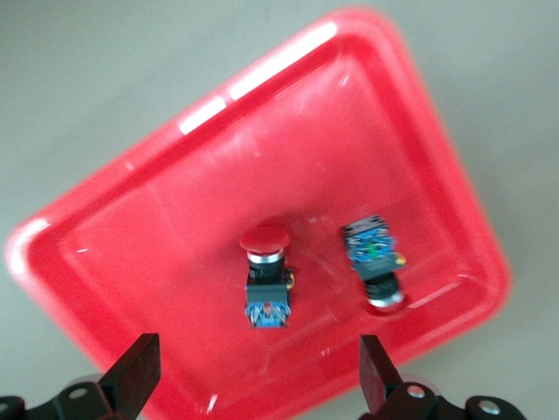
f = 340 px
**In which direction and by how much should the end effector translate sideways to align with the red tray at pixel (325,137)? I need it in centimeters. Round it. Use a full sentence.**
Relative to the jaws, the side-to-side position of the red tray at pixel (325,137) is 4 cm to the right.

**How far is the red tray at pixel (325,137) beyond where the jaws currently end, along the gripper axis? I need it in centimeters. Round it. Use a full sentence.**
Looking down the gripper's axis, the fingertips are behind the red tray at pixel (325,137) by 11 cm.

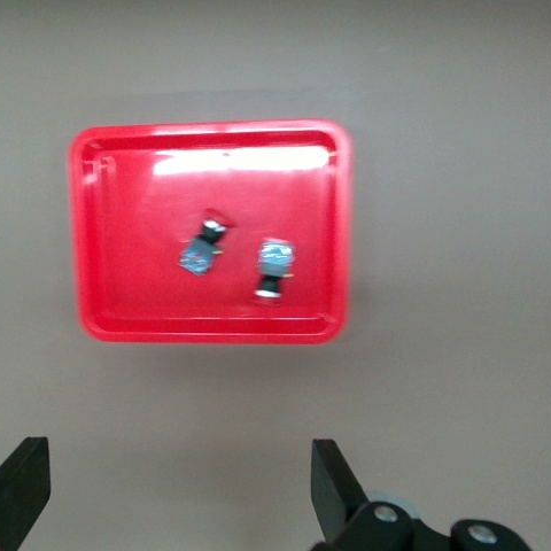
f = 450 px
**In which direction and by how much should the end effector translate sideways to align with the red tray at pixel (146,183)? I need it in centimeters. Round it. Use a full sentence.**
Relative to the jaws, the side-to-side position of the red tray at pixel (146,183) is 7 cm to the left.

**How far is the red tray at pixel (146,183) beyond where the jaws currently end, along the gripper axis? I need it in centimeters. Round it. Use a full sentence.**
Looking down the gripper's axis, the fingertips are behind the red tray at pixel (146,183) by 41 cm.

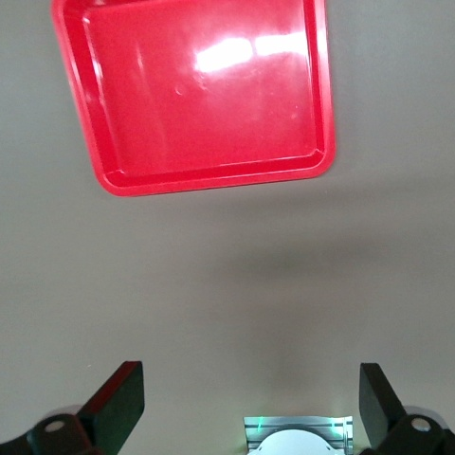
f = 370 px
**In which direction and by how much should the end effector translate sideways to align with the red tray at pixel (200,94)? I need it in centimeters. Round it. Use a full sentence.**
Relative to the jaws, the side-to-side position of the red tray at pixel (200,94) is 9 cm to the left.

**How far is the red tray at pixel (200,94) beyond where the jaws currently end, along the gripper axis? I need it in centimeters. Round it. Use a full sentence.**
Looking down the gripper's axis, the fingertips are behind the red tray at pixel (200,94) by 35 cm.

